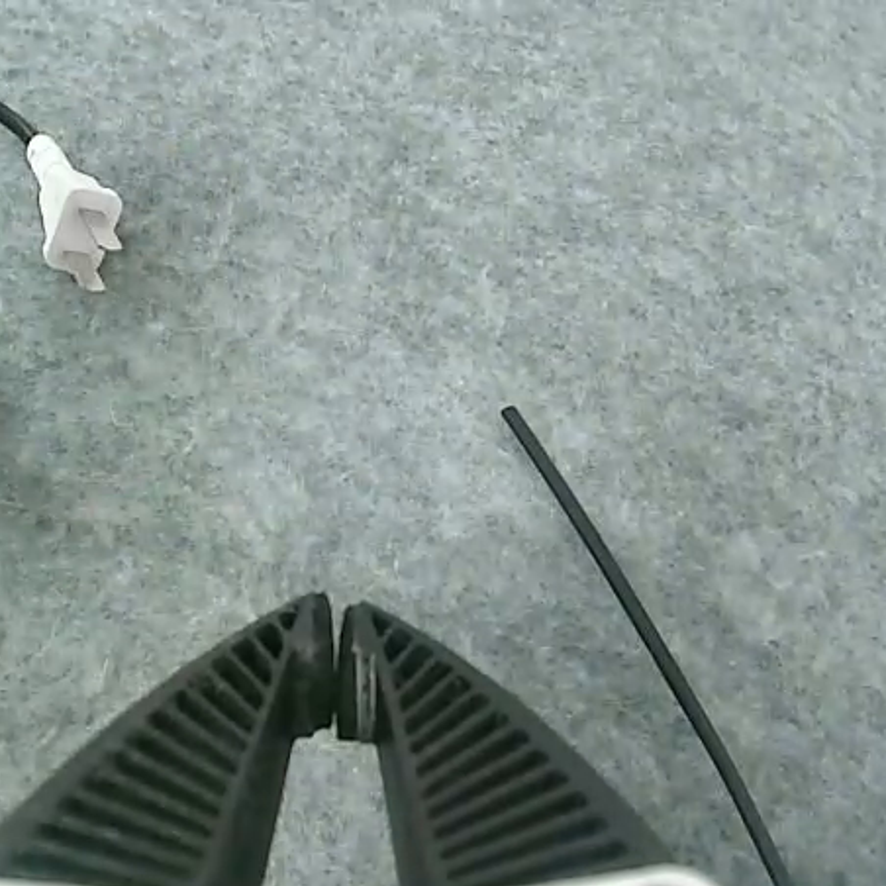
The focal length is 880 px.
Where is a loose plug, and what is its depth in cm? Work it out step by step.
Location: (77, 216)
Edges: (42, 217), (121, 204)
Span in the image = √((121 - 42)² + (217 - 204)²) = 80 px
Real span ≈ 2.0 cm
Depth = focal length × real span / span in the image = 880 × 2.0 / 80 = 22.0 cm
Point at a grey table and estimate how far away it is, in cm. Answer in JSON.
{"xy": [541, 236], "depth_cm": 26.3}
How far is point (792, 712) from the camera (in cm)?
21.9
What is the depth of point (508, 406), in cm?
23.9
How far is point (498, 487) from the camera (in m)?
0.23
